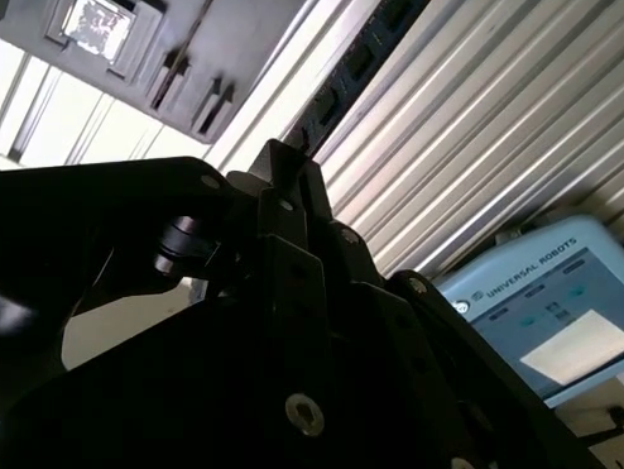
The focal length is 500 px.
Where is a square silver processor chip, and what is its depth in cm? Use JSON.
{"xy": [96, 24], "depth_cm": 31.0}
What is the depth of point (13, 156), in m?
0.383
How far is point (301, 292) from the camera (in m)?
0.086
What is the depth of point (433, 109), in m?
0.359
